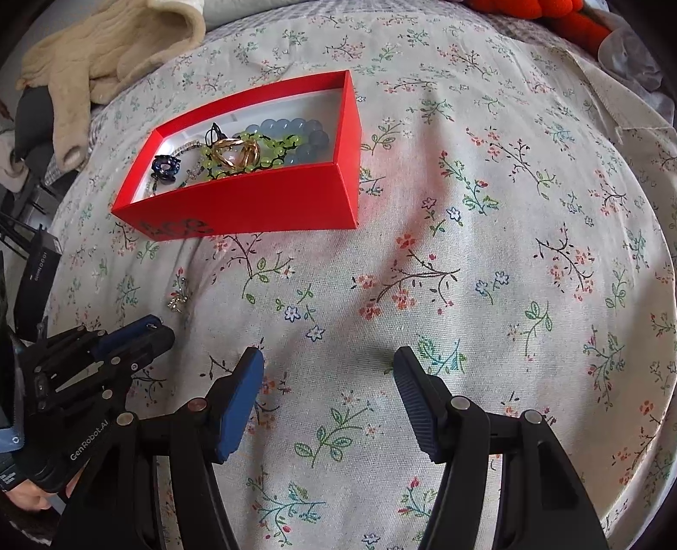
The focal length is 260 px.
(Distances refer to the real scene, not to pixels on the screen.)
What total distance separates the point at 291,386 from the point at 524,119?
28.4cm

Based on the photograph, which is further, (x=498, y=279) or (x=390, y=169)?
(x=390, y=169)

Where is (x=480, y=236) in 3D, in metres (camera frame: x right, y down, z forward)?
(0.085, -0.023, 0.141)

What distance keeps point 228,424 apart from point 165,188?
18.1 centimetres

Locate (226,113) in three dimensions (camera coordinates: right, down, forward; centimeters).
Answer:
(-8.7, -12.8, 16.6)

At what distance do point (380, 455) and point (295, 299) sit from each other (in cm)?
9.7

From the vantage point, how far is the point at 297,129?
0.140 m

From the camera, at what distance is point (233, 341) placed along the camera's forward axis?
0.471 feet

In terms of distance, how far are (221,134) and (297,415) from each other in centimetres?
17.5

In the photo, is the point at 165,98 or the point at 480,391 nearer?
the point at 480,391

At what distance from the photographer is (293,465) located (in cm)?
10.8

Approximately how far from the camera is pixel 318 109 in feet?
0.469

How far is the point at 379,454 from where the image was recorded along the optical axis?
0.351 ft

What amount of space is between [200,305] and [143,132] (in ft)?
1.221

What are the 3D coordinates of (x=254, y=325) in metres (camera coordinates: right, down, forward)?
(-0.049, 0.029, 0.147)

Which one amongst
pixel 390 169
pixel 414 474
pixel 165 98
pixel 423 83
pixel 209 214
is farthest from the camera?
pixel 165 98

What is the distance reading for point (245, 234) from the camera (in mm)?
173

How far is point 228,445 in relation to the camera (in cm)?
6.4

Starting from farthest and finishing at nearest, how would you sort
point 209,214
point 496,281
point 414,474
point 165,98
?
point 165,98
point 209,214
point 496,281
point 414,474

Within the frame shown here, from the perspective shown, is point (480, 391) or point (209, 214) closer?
point (480, 391)

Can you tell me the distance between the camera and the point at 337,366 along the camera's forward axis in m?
0.129

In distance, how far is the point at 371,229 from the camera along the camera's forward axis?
0.155 metres

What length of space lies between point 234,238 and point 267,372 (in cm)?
9.5
